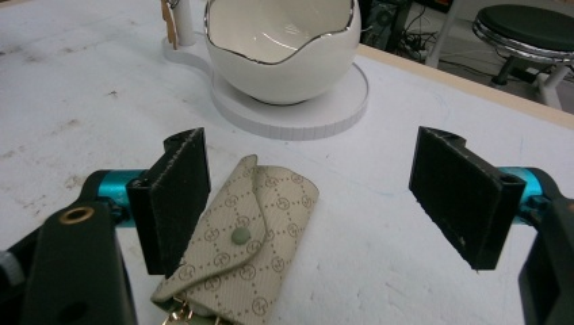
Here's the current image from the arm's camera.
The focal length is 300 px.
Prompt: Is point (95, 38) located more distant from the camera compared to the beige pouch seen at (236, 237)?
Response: Yep

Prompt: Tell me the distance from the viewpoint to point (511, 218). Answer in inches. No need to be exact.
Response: It's 3 in away.

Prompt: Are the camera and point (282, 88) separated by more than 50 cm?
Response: Nope

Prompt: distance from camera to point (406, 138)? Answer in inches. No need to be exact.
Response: It's about 11 in away.

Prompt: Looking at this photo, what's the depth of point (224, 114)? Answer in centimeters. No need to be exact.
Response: 28 cm or so.

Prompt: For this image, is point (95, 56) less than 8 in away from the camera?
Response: Nope

